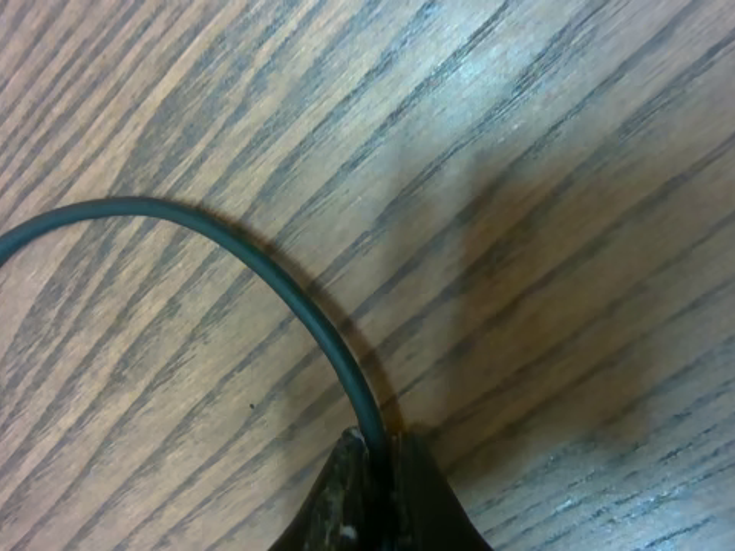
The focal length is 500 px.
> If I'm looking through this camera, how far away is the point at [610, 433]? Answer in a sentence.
From the viewpoint of this photo, the point at [610, 433] is 88 millimetres away.
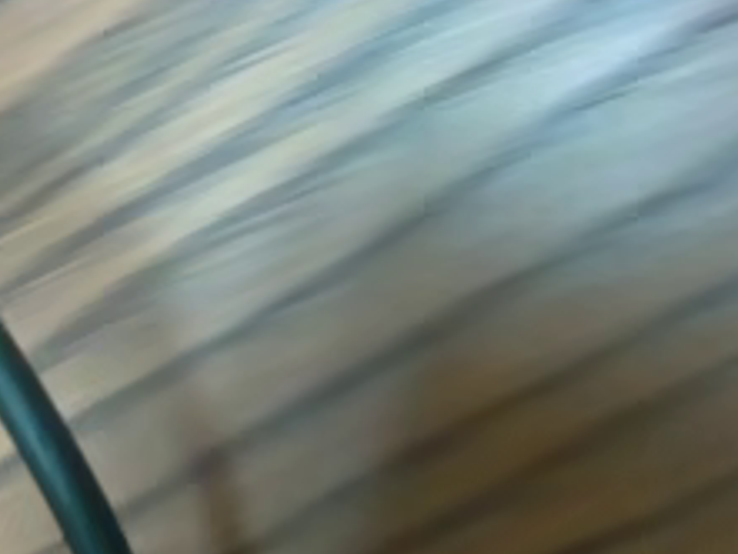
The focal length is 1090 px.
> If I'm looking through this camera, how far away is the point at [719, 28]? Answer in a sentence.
From the viewpoint of this photo, the point at [719, 28] is 106 millimetres away.
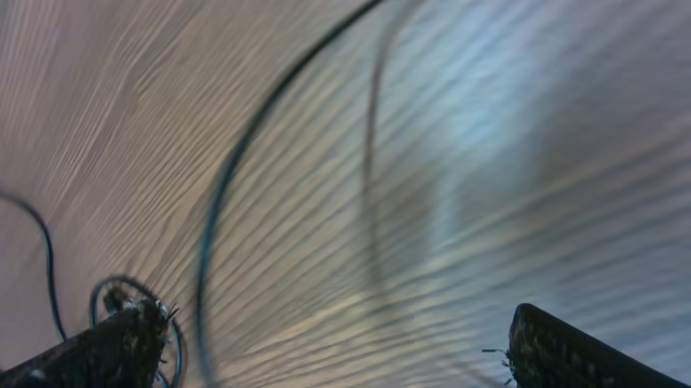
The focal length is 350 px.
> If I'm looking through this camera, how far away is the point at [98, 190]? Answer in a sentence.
From the viewpoint of this photo, the point at [98, 190] is 307 millimetres away.
